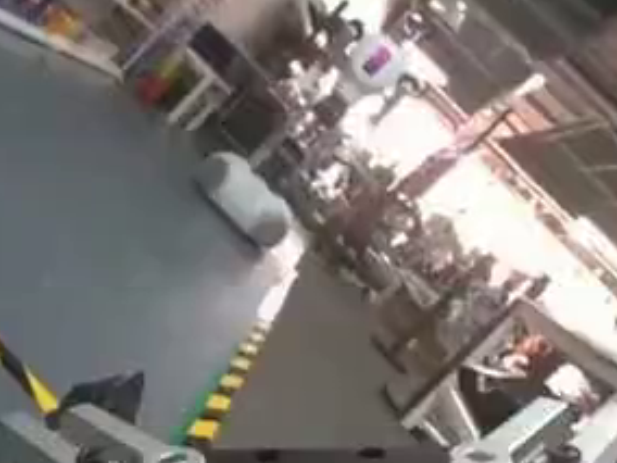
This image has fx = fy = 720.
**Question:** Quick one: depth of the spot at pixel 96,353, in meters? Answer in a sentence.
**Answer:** The estimated depth of the spot at pixel 96,353 from the camera is 1.5 m.

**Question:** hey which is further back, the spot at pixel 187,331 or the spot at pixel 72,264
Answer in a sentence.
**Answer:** Of the two, the spot at pixel 187,331 and the spot at pixel 72,264, the farther is the spot at pixel 187,331.

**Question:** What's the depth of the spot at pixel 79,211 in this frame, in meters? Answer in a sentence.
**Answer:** The distance from the camera to the spot at pixel 79,211 is 2.1 m.

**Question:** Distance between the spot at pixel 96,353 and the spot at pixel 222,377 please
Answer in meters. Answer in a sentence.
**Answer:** Between the spot at pixel 96,353 and the spot at pixel 222,377, the distance is 0.6 m.

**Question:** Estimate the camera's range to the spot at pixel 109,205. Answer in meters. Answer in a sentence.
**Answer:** The range from the camera to the spot at pixel 109,205 is 2.4 m.

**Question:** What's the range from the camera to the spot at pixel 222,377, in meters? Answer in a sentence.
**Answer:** From the viewpoint of this photo, the spot at pixel 222,377 is 2.0 m away.

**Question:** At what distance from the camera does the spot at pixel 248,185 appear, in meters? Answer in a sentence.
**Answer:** The z-distance from the camera to the spot at pixel 248,185 is 4.0 m.

